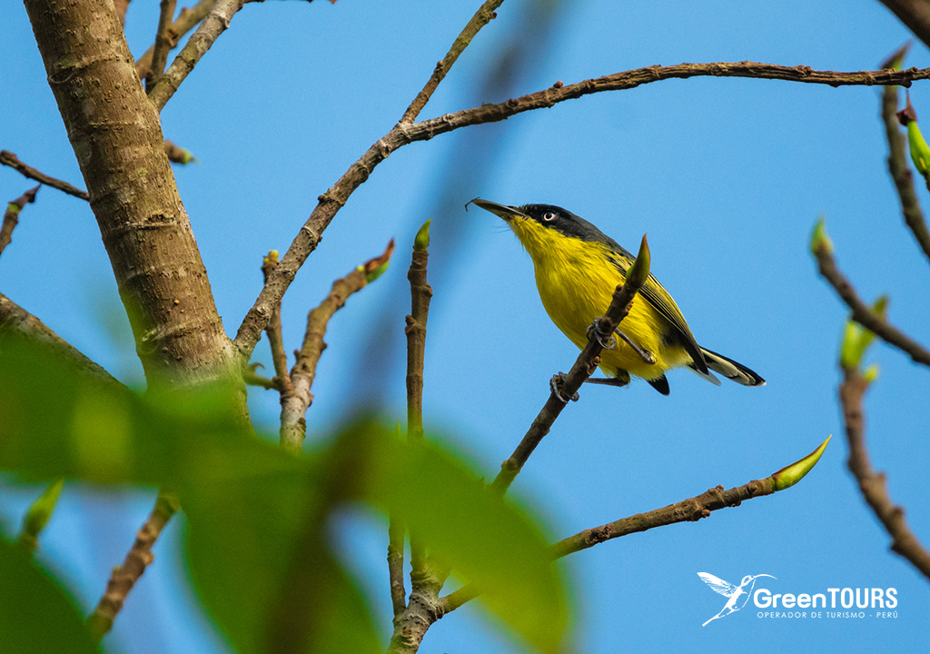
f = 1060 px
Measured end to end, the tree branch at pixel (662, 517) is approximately 118 millimeters.
